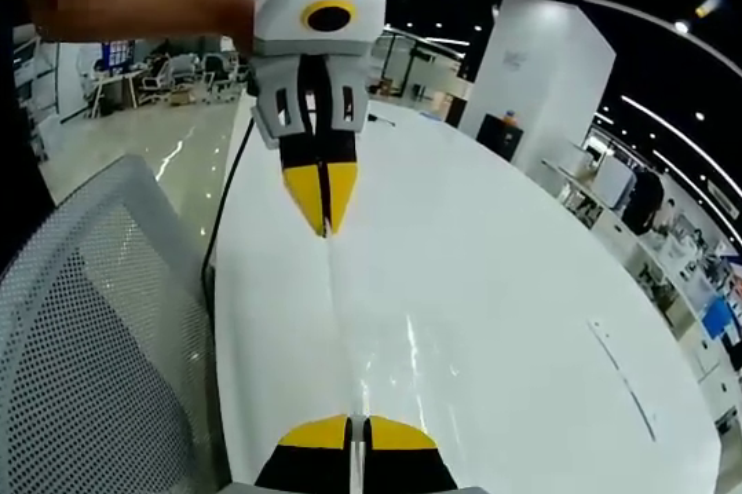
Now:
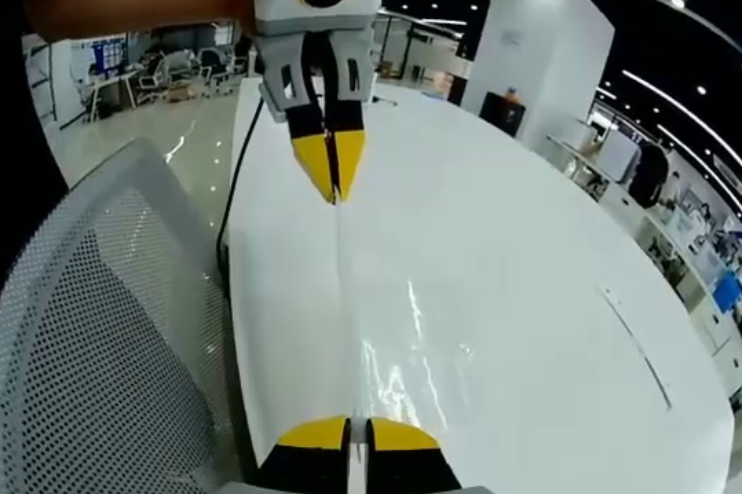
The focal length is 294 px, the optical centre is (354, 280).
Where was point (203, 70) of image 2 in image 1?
[206, 76]
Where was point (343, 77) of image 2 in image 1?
[337, 105]
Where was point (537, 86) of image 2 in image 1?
[536, 109]
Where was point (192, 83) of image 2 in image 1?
[194, 87]
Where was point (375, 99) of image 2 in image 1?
[372, 120]
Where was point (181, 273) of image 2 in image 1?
[166, 292]
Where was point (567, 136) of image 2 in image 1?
[563, 161]
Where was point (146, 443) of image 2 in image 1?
[127, 461]
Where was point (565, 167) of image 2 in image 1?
[558, 192]
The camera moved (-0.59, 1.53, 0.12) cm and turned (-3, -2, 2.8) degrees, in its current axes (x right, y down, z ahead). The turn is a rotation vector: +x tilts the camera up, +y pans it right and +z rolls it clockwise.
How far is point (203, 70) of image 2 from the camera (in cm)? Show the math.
In image 1: (206, 76)
Lens distortion: too large to triangulate
Depth ≈ 370.7 cm
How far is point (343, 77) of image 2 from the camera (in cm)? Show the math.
In image 1: (337, 105)
Lens distortion: too large to triangulate
Depth ≈ 16.9 cm
